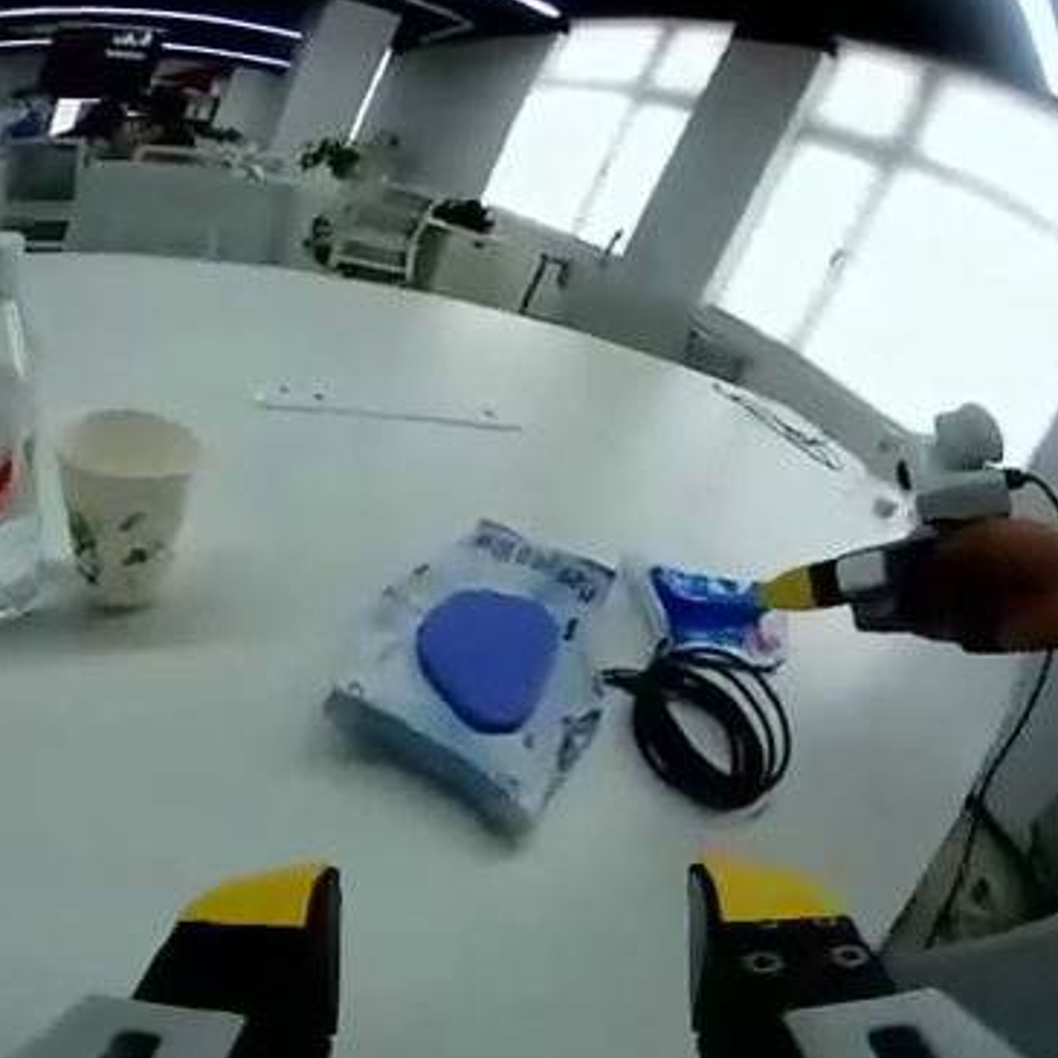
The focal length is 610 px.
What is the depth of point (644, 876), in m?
0.260
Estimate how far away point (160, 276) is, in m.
0.671
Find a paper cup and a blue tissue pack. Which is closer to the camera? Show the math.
Paper cup: at (134, 514), depth ≈ 22.6 cm
Blue tissue pack: at (471, 673), depth ≈ 30.5 cm
Comparison: 22.6 < 30.5
Closer: paper cup
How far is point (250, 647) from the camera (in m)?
0.276
